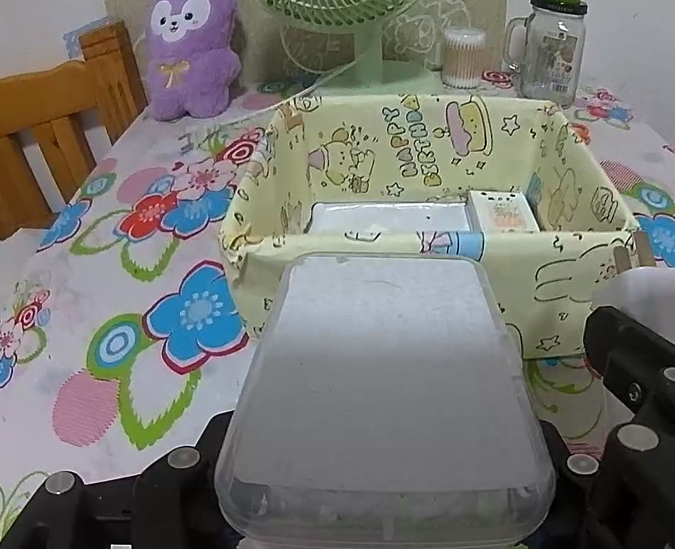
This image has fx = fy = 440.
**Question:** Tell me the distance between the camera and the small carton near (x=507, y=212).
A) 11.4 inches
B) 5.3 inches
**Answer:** A

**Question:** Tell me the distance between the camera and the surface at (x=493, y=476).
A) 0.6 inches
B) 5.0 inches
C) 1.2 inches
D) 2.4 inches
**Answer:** D

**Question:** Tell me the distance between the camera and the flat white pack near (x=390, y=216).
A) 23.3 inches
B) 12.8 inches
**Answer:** B

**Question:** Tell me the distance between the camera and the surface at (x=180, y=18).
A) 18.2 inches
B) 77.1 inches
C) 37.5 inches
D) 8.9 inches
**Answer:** A

